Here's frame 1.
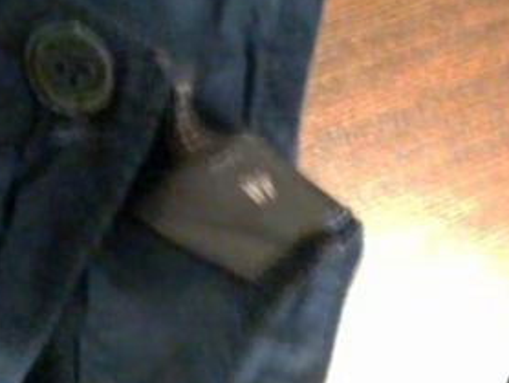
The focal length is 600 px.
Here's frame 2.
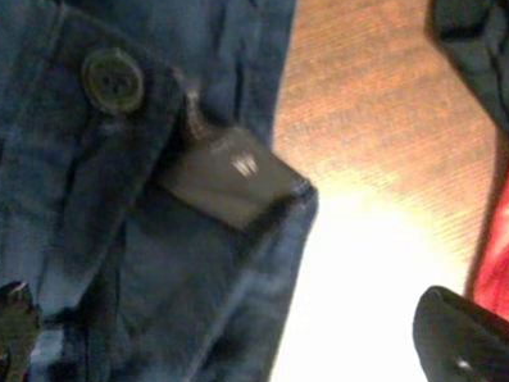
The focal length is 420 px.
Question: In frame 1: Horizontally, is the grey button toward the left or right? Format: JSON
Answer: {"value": "left"}

